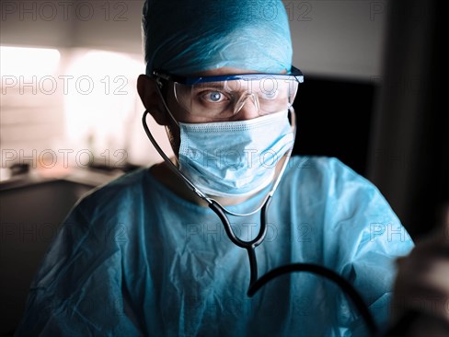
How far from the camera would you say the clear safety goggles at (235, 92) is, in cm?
Around 84.3 cm
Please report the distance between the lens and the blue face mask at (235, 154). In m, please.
Around 0.860 m
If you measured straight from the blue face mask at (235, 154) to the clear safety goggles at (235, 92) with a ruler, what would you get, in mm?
Around 72 mm
